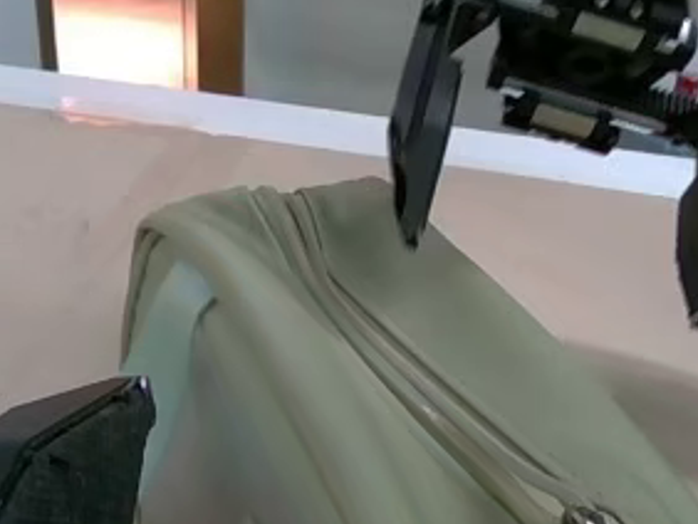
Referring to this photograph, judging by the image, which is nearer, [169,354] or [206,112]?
[169,354]

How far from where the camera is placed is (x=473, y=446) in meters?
0.217

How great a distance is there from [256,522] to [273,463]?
21mm

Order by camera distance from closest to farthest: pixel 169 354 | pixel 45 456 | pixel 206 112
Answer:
1. pixel 45 456
2. pixel 169 354
3. pixel 206 112

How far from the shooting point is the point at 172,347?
10.45 inches

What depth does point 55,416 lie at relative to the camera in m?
0.086

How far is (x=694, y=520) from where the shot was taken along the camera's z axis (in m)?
0.206

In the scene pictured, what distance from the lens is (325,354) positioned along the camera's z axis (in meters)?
0.237

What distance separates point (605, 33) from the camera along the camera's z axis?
285mm

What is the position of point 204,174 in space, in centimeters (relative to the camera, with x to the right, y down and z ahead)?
(-9.7, -5.9, 68.4)

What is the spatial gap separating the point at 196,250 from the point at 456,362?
78 millimetres

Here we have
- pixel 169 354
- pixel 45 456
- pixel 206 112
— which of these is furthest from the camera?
pixel 206 112

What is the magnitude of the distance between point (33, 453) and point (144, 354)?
0.197 m

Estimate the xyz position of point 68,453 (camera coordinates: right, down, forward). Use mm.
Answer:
(-23, 16, 81)

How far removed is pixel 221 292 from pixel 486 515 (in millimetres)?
97

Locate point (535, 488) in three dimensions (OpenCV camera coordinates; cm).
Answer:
(4.0, 4.8, 20.4)

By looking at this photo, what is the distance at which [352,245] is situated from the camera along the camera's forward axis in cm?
28.6

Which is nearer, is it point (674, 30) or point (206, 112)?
point (674, 30)

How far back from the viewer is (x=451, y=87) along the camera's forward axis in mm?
293

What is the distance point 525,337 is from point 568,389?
0.020 m

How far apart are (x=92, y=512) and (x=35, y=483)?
0.012 metres

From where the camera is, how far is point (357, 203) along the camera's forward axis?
299 millimetres
